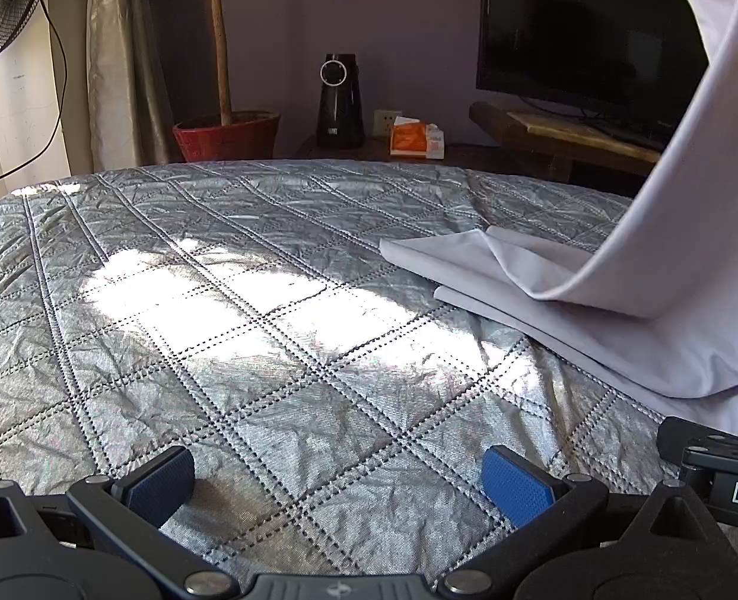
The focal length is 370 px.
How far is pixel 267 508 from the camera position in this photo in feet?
0.392

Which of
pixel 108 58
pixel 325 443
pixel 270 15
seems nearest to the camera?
pixel 325 443

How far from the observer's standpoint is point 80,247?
27.3cm

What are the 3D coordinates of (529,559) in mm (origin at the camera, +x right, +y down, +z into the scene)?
(29, 43, 58)

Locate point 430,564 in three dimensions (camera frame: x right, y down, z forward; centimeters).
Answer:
(2.0, 7.8, 10.6)

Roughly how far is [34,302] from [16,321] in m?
0.021

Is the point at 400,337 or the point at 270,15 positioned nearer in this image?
the point at 400,337

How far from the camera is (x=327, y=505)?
0.122m

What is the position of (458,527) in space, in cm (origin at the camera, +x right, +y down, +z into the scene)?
(3.0, 7.1, 11.8)

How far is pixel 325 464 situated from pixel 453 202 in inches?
10.87

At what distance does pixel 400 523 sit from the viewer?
118mm

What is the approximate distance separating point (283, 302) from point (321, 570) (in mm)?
143

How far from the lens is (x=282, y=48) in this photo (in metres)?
1.105

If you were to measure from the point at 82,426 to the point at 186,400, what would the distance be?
0.158 feet

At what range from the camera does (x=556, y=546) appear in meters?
0.062

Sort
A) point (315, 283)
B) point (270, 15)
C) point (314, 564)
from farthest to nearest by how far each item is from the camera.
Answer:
point (270, 15)
point (315, 283)
point (314, 564)

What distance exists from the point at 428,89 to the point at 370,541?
1.294 metres

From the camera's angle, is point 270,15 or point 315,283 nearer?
point 315,283

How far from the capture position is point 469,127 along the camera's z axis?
1.218m

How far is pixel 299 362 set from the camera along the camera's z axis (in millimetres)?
180

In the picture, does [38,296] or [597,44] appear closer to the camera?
[38,296]

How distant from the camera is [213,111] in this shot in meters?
1.160

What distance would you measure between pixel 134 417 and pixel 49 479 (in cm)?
4.5
